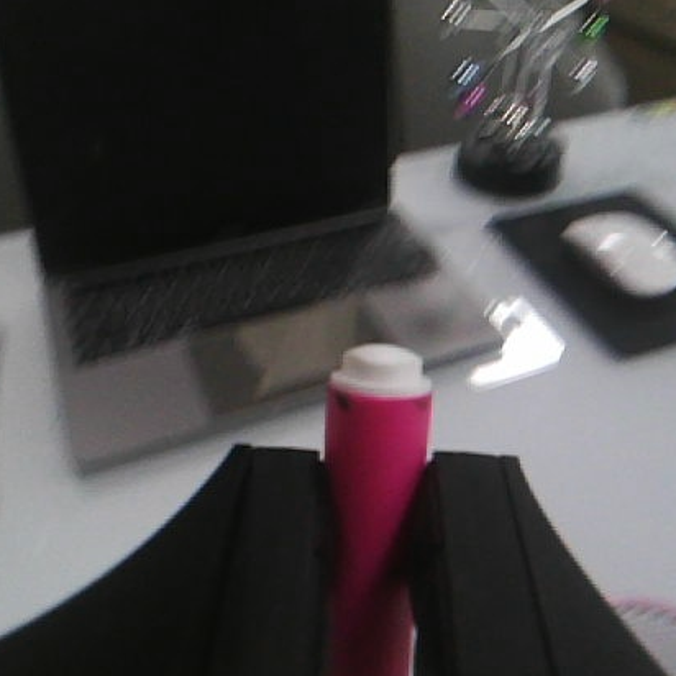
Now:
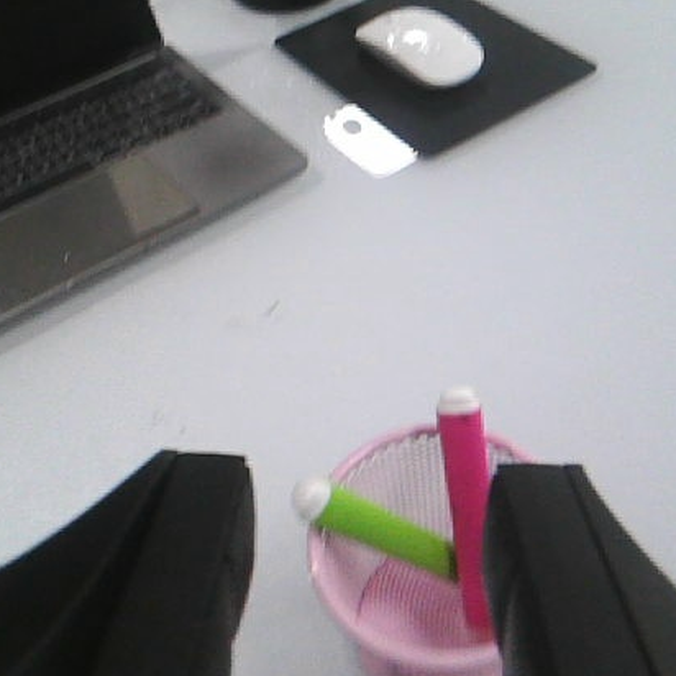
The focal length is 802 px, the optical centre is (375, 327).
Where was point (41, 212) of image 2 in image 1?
[264, 329]
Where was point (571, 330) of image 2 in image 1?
out of view
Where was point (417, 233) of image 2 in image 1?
[604, 423]
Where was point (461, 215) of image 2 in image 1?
[649, 416]
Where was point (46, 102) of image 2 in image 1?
[280, 238]
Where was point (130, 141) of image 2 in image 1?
[353, 282]
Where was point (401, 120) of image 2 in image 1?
[596, 318]
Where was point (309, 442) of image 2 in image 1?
hidden
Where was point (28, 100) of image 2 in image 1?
[265, 234]
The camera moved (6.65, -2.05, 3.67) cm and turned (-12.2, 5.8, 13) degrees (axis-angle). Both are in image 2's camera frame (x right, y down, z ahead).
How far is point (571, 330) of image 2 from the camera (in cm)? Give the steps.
Match in image 1: out of view, so can't triangulate
Depth by eye: about 43.9 cm
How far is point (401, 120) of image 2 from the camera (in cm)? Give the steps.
Match in image 1: (596, 318)
Lens distortion: small
Corrected for the turn = (596, 318) rotated by (12.2, -5.8, -13) degrees = (489, 106)
Shift in x = 489 - 401 = 88 px
Pixels from centre = 489 - 375 = 114 px
Depth = (focal length * move right - pixels from centre * move ahead) / shift = (802 * 6.65 - 114 * 3.67) / 88 = (5333.3 - 418.38) / 88 = 4914.92 / 88 = 55.9 cm
